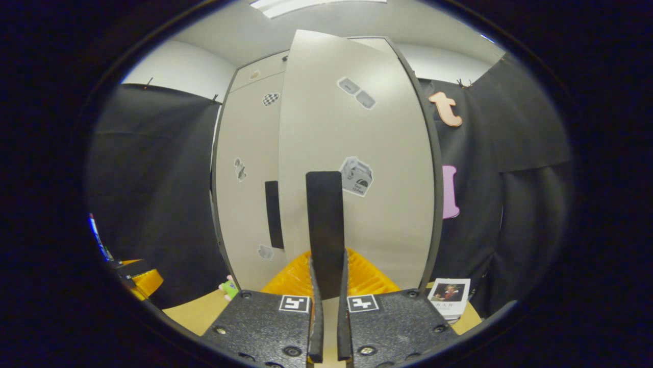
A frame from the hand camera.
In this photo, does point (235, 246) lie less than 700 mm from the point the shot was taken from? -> Yes
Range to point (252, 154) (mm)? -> ~335 mm
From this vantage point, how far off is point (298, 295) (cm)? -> ~7.0 cm
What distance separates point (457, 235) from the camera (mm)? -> ~669 mm
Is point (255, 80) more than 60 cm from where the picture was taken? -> No
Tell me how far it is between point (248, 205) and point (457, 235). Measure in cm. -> ~100.0 cm
